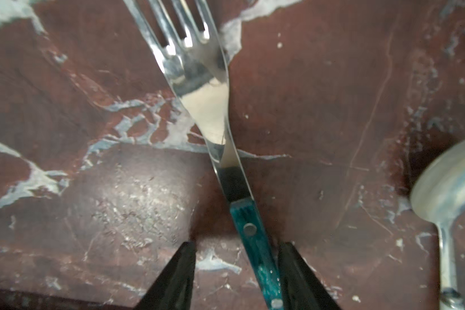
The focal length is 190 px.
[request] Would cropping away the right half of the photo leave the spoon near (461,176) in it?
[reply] no
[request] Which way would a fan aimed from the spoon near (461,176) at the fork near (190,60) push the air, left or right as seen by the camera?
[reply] left
